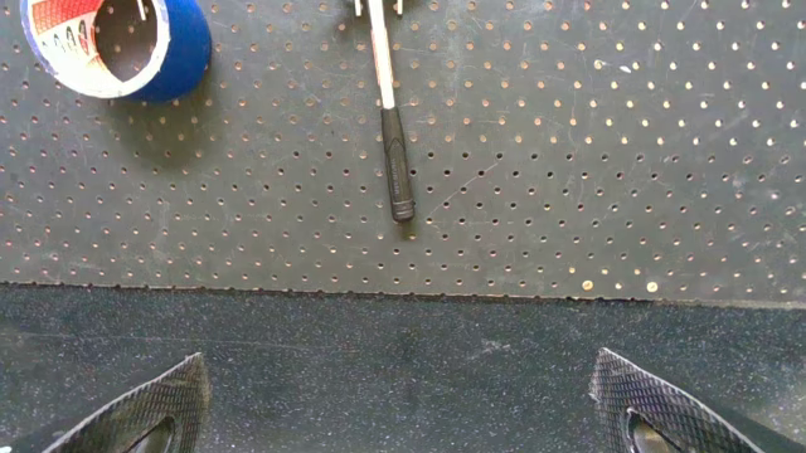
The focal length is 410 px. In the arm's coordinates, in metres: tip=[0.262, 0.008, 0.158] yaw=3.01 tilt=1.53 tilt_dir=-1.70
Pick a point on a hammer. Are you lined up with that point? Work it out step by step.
Hammer: at (389, 113)
Where the gripper would land if lowered vertically: below the picture
Gap right in the picture: about -0.014 m
Gap up in the picture: about 0.227 m
Picture right, in the arm's axes = (cos(yaw), sin(yaw)) = (cos(3.01), sin(3.01)) = (-0.991, 0.131)
Picture up, in the arm's axes = (-sin(yaw), cos(yaw)) = (-0.131, -0.991)
Move = gap right * picture right + gap up * picture up = -0.014 * (-0.991, 0.131) + 0.227 * (-0.131, -0.991) = (-0.016, -0.227) m
Target = tip + move = (0.262, 0.008) + (-0.016, -0.227) = (0.246, -0.219) m
Length of the move = sqrt((-0.016)^2 + (-0.227)^2) = 0.228 m
Lined up (within 0.02 m)? 0.228 >= 0.02, so no
